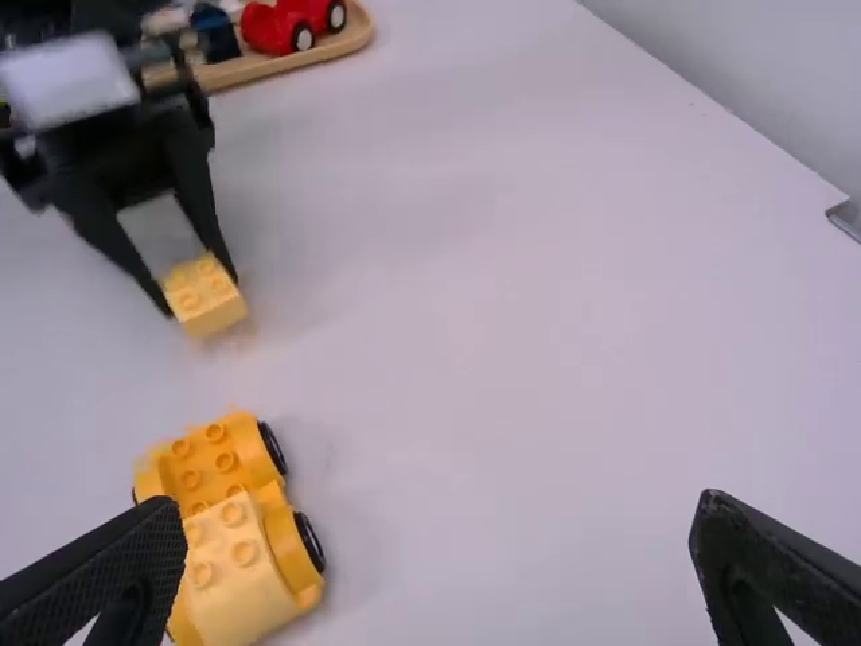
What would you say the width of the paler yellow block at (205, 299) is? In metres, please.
Around 0.031 m, I'd say.
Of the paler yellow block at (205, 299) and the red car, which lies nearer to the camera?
The paler yellow block, I think.
